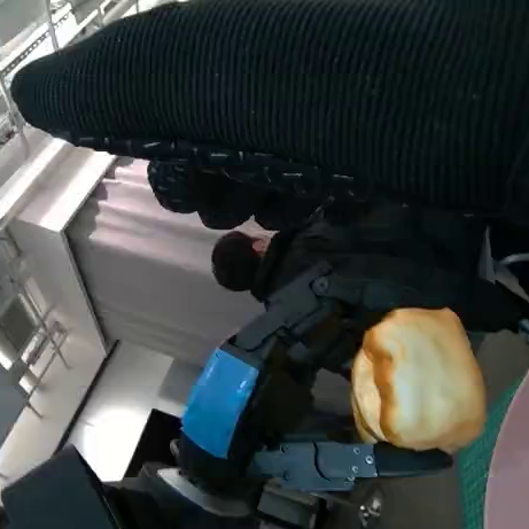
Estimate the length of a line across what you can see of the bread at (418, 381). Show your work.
Actual span ≈ 5.6 cm
Endpoints: (418, 309), (418, 450)
Span in pixels = 450 - 309 = 141 px
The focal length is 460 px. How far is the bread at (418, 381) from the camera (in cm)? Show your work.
Depth = focal length * actual span / span in pixels = 460 * 5.6 / 141 = 18.3 cm
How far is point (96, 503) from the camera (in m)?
0.181
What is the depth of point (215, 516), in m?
0.216
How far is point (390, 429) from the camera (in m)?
0.180
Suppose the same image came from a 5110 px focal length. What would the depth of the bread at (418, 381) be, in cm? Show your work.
Depth = focal length * actual span / span in pixels = 5110 * 5.6 / 141 = 203.0 cm
